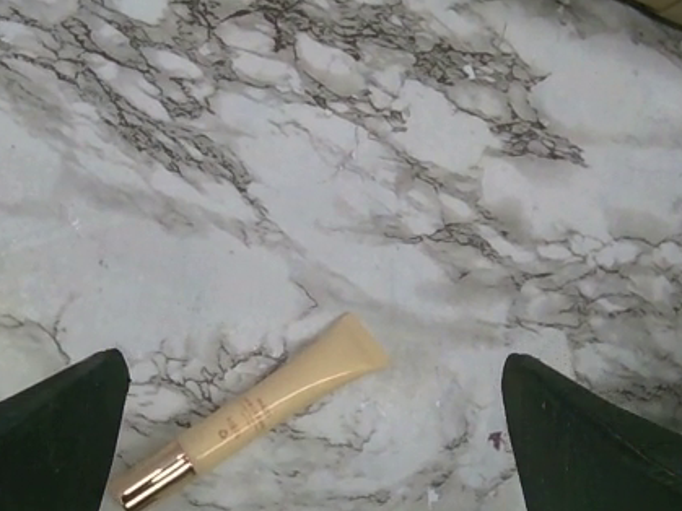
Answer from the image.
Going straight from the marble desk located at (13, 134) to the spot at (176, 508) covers 163 mm.
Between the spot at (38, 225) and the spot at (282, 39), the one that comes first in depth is the spot at (38, 225).
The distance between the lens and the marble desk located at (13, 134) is 253 mm.
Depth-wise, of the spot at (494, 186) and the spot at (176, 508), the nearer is the spot at (176, 508).
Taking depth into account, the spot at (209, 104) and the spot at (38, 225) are 90 mm apart.
